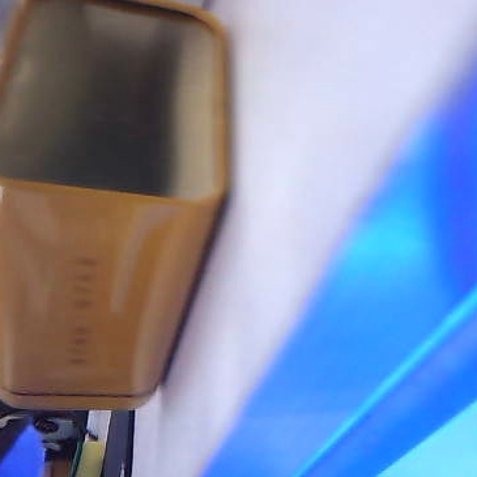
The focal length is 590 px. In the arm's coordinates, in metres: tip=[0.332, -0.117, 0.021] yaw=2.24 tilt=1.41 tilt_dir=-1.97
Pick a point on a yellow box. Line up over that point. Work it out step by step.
Yellow box: pixel (94, 190)
Spot straight below the gripper: (274, 427)
Gap right in the image ~ -0.035 m
Gap up in the image ~ 0.054 m
Image right, in the arm's axes = (cos(yaw), sin(yaw)) = (cos(2.24), sin(2.24)) = (-0.620, 0.784)
Image up, in the arm's axes = (-sin(yaw), cos(yaw)) = (-0.784, -0.620)
Move = gap right * image right + gap up * image up = -0.035 * (-0.620, 0.784) + 0.054 * (-0.784, -0.620) = (-0.021, -0.061) m
New position = tip + move = (0.332, -0.117) + (-0.021, -0.061) = (0.311, -0.178) m
Distance to move = sqrt((-0.021)**2 + (-0.061)**2) = 0.065 m
Lined up to begin with (within 0.02 m)? 0.065 >= 0.02, so no
